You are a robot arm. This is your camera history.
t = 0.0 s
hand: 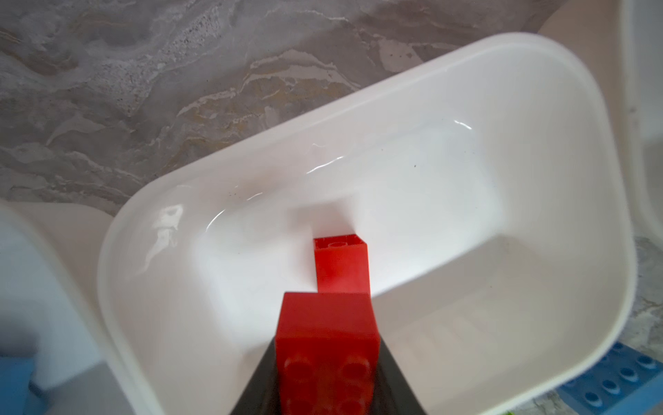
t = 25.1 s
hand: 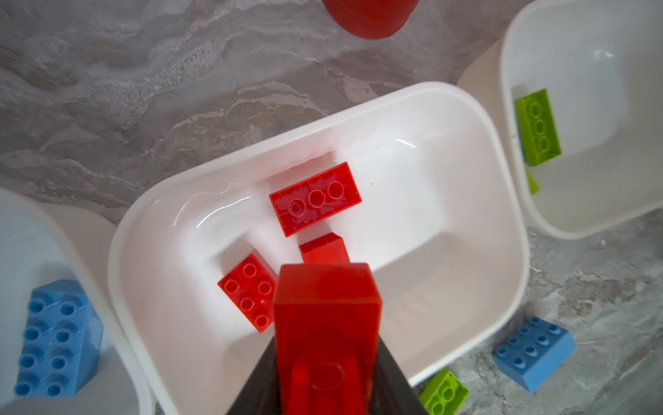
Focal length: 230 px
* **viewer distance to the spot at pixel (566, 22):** 18.6 cm
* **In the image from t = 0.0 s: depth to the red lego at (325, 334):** 6.9 cm
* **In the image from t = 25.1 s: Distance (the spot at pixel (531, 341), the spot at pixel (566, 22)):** 26.3 cm
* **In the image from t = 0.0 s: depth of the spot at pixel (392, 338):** 17.2 cm
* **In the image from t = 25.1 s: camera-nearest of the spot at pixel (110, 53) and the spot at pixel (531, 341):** the spot at pixel (110, 53)
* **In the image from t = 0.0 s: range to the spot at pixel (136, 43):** 14.5 cm
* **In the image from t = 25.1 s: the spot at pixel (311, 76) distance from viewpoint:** 19.3 cm
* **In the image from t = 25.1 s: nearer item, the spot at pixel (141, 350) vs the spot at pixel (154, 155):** the spot at pixel (141, 350)
